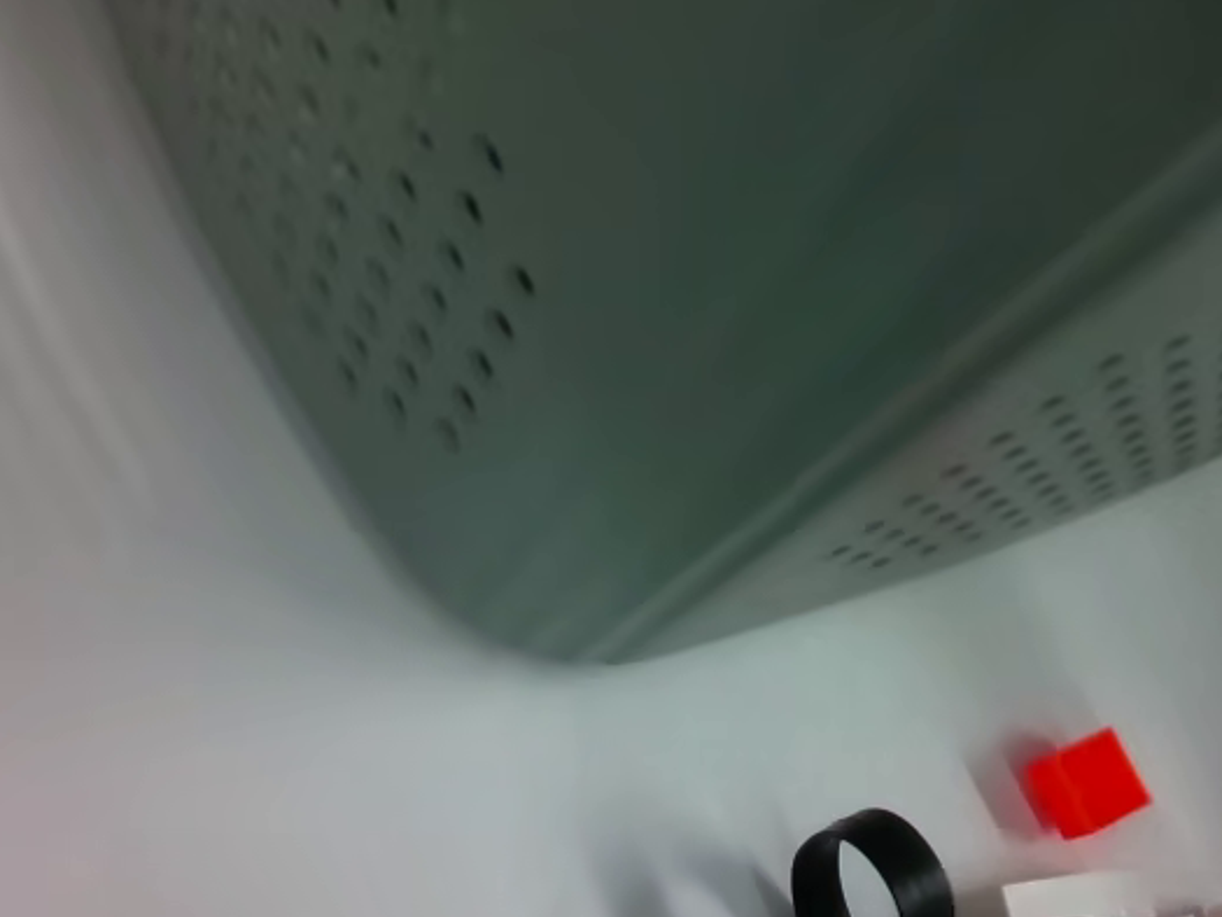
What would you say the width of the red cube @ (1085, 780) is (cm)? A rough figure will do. About 2 cm across.
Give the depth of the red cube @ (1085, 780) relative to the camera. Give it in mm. About 267 mm.
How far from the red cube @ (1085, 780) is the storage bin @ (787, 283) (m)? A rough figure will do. ~0.17 m
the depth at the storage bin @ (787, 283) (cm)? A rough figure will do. Somewhere near 13 cm.
